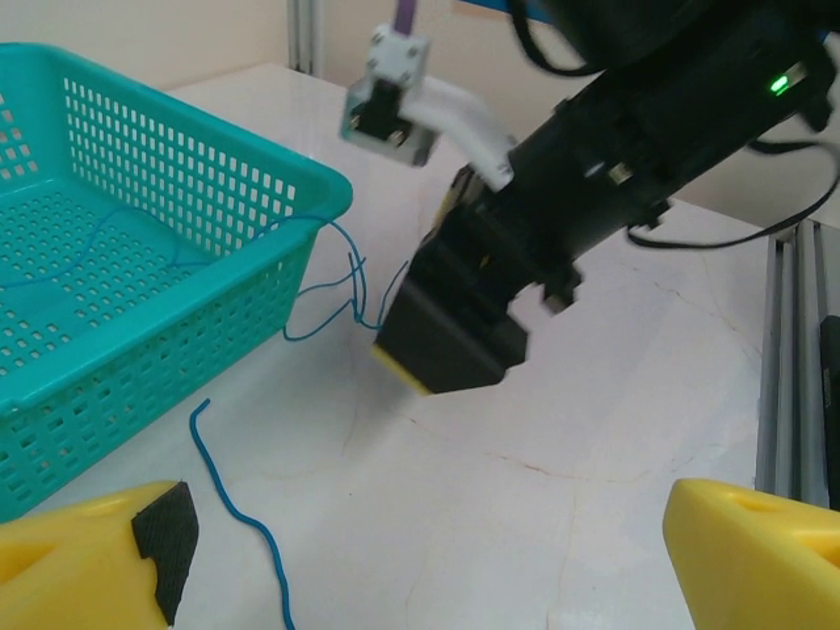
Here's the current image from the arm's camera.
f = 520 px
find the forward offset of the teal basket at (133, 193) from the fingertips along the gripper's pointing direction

34.0 cm

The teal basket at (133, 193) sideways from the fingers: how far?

left 23.4 cm

